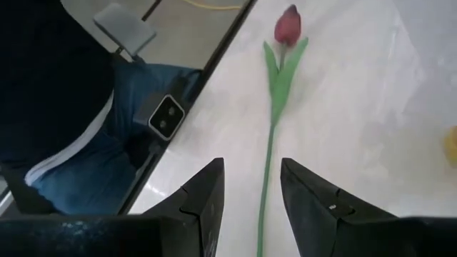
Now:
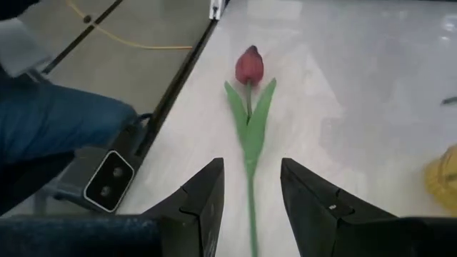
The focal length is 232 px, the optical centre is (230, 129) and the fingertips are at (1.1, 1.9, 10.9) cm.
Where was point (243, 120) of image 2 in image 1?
[274, 74]
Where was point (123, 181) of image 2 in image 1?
[176, 118]
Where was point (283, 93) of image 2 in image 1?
[316, 51]
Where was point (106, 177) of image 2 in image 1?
[164, 114]
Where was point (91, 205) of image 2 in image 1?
[153, 132]
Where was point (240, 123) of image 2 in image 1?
[271, 77]
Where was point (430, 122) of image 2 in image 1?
out of view
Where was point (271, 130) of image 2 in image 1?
[300, 84]
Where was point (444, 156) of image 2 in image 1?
out of view
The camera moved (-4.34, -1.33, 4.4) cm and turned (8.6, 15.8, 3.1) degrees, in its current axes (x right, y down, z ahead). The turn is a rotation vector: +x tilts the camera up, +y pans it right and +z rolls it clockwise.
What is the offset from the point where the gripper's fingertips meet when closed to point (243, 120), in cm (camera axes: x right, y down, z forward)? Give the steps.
Match in image 1: (274, 74)
Lens distortion: small
Without the rotation = (274, 74) rotated by (-8.6, -15.8, -3.1) degrees = (207, 110)
Parallax in x = 207 − 243 = -36 px
Pixels from centre = 207 − 230 = -23 px
Depth = (focal length × move right − pixels from centre × move ahead) / parallax = (232 × (-4.34) − (-23) × 4.4) / (-36) = (-1006.88 − (-101.2)) / (-36) = -905.68 / (-36) = 25.2 cm
Right of the camera = (x − centre x) × depth / focal length = (243 − 230) × 25.2 / 232 = 1.4 cm
Down from the camera = (y − centre y) × depth / focal length = (120 − 129) × 25.2 / 232 = -1.0 cm
From the fingertips = (right, down, depth) − fingertips = (1.4, -1.0, 25.2) − (1.1, 1.9, 10.9) = (0.3, -2.9, 14.3) cm
Would closing now pinch that exact spot? no
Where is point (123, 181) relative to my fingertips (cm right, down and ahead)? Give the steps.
Match in image 1: (176, 118)
Lens distortion: small
Without the rotation = (176, 118) rotated by (-8.6, -15.8, -3.1) degrees = (102, 159)
Parallax in y = 159 − 181 = -22 px
Pixels from centre = 159 − 129 = 30 px
Depth = (focal length × move down − pixels from centre × move ahead) / parallax = (232 × (-1.33) − 30 × 4.4) / (-22) = (-308.56 − 132) / (-22) = -440.56 / (-22) = 20.0 cm
Right of the camera = (x − centre x) × depth / focal length = (123 − 230) × 20.0 / 232 = -9.2 cm
Down from the camera = (y − centre y) × depth / focal length = (181 − 129) × 20.0 / 232 = 4.5 cm
From the fingertips = (right, down, depth) − fingertips = (-9.2, 4.5, 20.0) − (1.1, 1.9, 10.9) = (-10.3, 2.6, 9.1) cm
Would closing now pinch that exact spot? no
